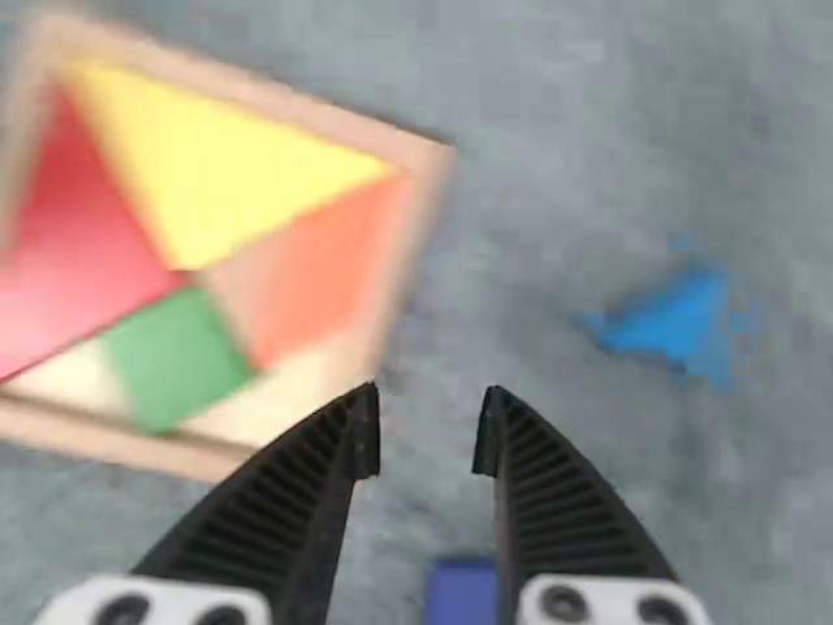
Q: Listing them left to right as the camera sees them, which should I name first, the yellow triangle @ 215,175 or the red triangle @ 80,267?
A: the red triangle
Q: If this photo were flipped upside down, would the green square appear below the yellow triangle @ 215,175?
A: no
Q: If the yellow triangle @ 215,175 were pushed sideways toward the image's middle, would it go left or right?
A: right
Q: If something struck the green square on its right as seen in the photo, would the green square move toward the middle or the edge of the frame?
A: the edge
